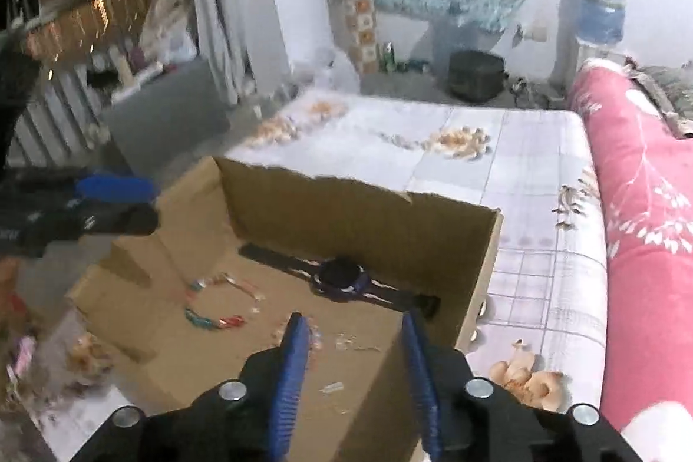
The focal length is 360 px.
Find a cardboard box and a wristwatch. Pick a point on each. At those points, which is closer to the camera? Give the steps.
Cardboard box: pixel (354, 444), depth ≈ 25.1 cm
Wristwatch: pixel (337, 279), depth ≈ 35.5 cm
Depths: 25.1 < 35.5
Closer: cardboard box
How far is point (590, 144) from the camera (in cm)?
47.8
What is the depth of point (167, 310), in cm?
35.9
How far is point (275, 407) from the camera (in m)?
0.076
